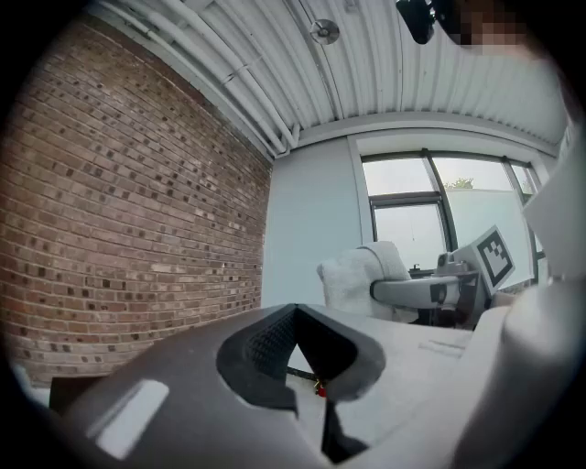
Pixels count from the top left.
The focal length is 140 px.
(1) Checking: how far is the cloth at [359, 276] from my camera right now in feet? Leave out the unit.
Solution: 0.5
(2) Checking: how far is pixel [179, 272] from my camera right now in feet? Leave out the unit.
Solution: 2.4
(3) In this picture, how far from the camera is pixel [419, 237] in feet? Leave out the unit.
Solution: 3.7
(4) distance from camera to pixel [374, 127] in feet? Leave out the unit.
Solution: 4.0
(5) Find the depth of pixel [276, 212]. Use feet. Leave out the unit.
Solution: 5.3
